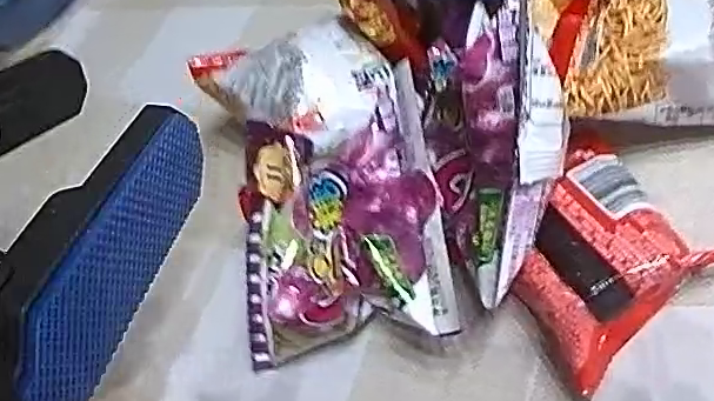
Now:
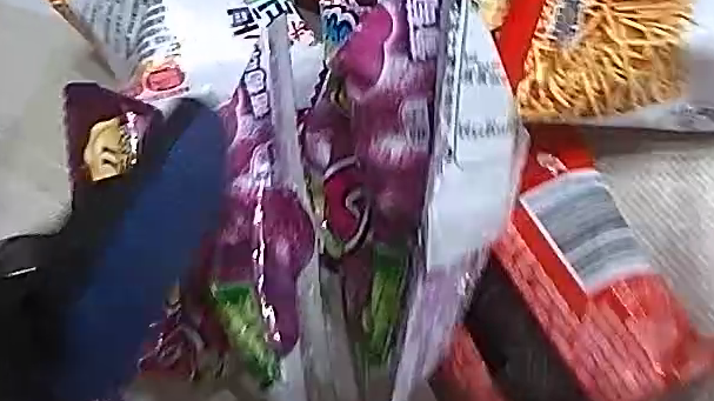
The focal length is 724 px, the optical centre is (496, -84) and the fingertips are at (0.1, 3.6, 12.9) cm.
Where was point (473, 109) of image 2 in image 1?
[539, 91]
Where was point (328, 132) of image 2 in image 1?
[434, 142]
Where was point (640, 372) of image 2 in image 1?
[655, 262]
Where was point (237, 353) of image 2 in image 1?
[382, 282]
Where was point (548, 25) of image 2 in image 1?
[577, 60]
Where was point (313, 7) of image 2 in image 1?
[415, 64]
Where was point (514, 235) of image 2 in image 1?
[564, 194]
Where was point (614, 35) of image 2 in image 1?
[619, 58]
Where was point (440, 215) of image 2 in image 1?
[526, 156]
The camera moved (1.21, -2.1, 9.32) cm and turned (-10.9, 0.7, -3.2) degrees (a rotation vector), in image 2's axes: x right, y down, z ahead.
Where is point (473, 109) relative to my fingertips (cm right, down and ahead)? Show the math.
Same point in image 1: (539, 91)
Lens distortion: small
Corrected for the turn = (539, 91) rotated by (10.9, -0.7, 3.2) degrees = (523, -48)
Shift in y = -48 - 109 = -157 px
Pixels from centre = -48 - (-84) = 36 px
Depth = (focal length * move down - pixels from centre * move ahead) / shift = (724 * (-2.1) - 36 * 9.32) / (-157) = (-1520.4 - 335.52) / (-157) = -1855.92 / (-157) = 11.8 cm
Right of the camera = (x - centre x) * depth / focal length = (473 - 496) * 11.8 / 724 = -0.4 cm
Down from the camera = (y - centre y) * depth / focal length = (109 - (-84)) * 11.8 / 724 = 3.1 cm
Offset = (right, down, depth) - fingertips = (-0.4, 3.1, 11.8) - (0.1, 3.6, 12.9) = (-0.5, -0.5, -1.1) cm
Would closing now pinch that exact spot? yes
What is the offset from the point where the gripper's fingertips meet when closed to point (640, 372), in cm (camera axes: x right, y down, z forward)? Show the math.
Same point in image 1: (655, 262)
Lens distortion: too large to triangulate
Depth ≈ 11.6 cm
Right of the camera ≈ 2.7 cm
Down from the camera ≈ 8.7 cm
Offset = (right, down, depth) - fingertips = (2.7, 8.7, 11.6) - (0.1, 3.6, 12.9) = (2.6, 5.1, -1.3) cm
Would closing now pinch that exact spot? no
